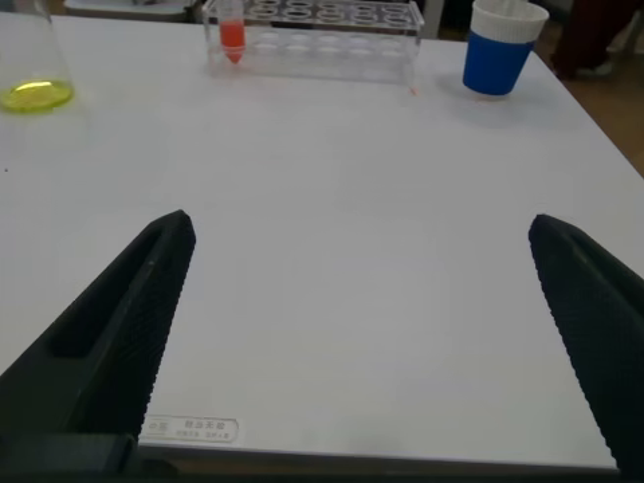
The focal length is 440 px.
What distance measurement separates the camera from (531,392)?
23.9 centimetres

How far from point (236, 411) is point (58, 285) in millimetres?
148

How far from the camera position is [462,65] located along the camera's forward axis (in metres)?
0.568

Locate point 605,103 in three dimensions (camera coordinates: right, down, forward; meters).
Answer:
(1.413, -0.684, 2.133)

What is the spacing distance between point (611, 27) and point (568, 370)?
8.129ft

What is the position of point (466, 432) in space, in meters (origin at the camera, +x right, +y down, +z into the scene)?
(0.074, 0.098, 0.221)

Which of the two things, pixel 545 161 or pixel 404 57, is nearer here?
pixel 545 161

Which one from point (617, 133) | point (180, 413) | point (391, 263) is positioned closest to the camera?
point (180, 413)

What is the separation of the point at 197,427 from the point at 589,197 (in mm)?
358

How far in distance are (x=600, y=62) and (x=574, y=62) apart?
147mm

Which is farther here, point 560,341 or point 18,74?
point 18,74

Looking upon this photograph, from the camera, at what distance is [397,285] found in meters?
0.291

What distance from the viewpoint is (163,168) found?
1.229 feet

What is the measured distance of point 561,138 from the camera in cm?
44.3

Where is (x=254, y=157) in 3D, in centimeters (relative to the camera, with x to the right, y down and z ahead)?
(-6.1, -7.5, 39.3)

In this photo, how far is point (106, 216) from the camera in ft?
1.073

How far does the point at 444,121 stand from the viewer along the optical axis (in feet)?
1.504

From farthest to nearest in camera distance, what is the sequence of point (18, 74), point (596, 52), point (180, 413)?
point (596, 52) > point (18, 74) > point (180, 413)

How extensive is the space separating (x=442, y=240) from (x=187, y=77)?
35.9cm

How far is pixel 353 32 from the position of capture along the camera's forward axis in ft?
1.900

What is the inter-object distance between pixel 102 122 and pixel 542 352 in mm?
425

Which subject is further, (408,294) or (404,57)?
(404,57)

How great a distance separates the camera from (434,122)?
0.455m
